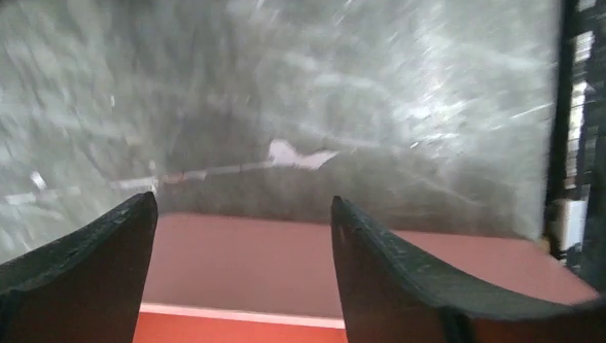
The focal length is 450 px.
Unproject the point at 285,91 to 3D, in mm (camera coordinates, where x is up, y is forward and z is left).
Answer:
(38, 207, 9)

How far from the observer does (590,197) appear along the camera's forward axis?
239 millimetres

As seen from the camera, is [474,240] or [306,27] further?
[474,240]

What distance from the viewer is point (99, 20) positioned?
188 millimetres

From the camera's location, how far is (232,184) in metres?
0.224

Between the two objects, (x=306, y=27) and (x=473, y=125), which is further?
(x=473, y=125)

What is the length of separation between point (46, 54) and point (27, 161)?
57 mm

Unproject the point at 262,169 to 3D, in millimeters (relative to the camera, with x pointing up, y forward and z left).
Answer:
(1, 222, 20)

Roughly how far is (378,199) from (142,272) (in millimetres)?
135

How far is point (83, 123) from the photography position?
206 millimetres

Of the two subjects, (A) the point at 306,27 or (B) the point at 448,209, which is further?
(B) the point at 448,209

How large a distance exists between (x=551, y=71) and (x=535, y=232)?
85 millimetres

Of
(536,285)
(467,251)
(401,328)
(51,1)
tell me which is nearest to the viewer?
(401,328)

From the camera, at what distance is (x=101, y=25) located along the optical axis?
0.621ft

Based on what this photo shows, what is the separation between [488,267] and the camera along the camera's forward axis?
8.53 inches

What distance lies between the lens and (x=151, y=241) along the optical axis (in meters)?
0.141

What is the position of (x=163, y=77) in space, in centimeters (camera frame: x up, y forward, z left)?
(4.4, 20.1, 6.5)

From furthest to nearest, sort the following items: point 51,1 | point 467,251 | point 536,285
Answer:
point 467,251, point 536,285, point 51,1

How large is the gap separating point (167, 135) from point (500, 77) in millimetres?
159

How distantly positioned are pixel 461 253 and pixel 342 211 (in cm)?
11.6

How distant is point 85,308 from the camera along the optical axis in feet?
0.290

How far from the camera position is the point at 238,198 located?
0.747 ft

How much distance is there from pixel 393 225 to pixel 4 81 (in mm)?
206
